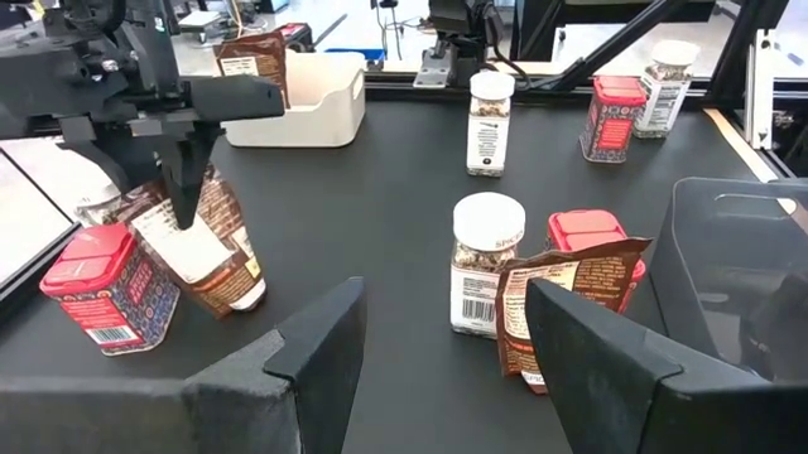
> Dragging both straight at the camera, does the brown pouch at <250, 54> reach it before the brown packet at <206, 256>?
no
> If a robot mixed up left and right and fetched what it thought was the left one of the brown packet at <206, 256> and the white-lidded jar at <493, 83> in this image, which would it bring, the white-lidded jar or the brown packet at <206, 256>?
the white-lidded jar
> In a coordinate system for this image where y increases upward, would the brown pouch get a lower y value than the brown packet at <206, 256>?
no
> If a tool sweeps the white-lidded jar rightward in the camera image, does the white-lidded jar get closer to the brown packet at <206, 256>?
no
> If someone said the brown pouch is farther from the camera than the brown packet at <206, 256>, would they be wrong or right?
right
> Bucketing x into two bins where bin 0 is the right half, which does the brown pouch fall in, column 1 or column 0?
column 1
